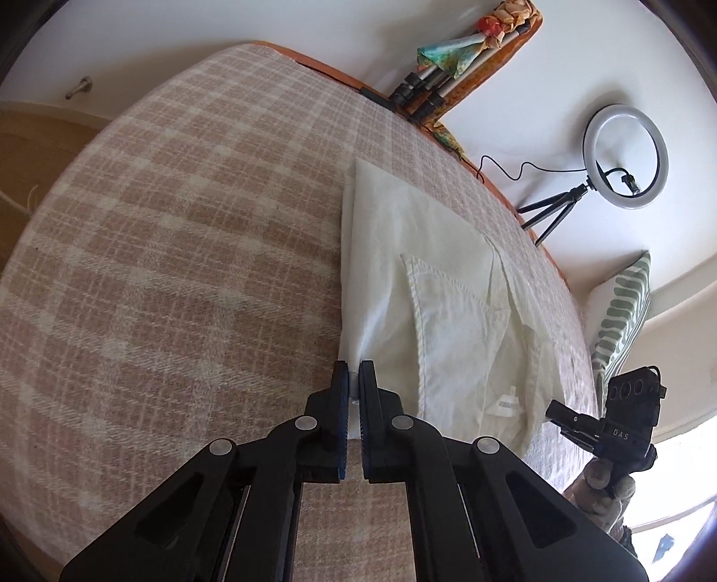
closest to cam between point (317, 203) and point (360, 299)? Answer: point (360, 299)
need distance point (279, 303) to point (586, 297) Answer: Just about 45.3 inches.
Give an estimate of the distance between point (247, 316) and the plaid-blanketed bed at pixel (179, 246). Write "can't see it" for anything that's not in the picture. Answer: 2.2 inches
Give a pixel on the folded white cotton shirt, and its distance along the optical axis in inches. Write "can't see it" for anything that's not in the picture. Answer: (448, 287), 6.3 inches
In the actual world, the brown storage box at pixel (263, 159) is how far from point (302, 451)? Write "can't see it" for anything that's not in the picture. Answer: can't see it
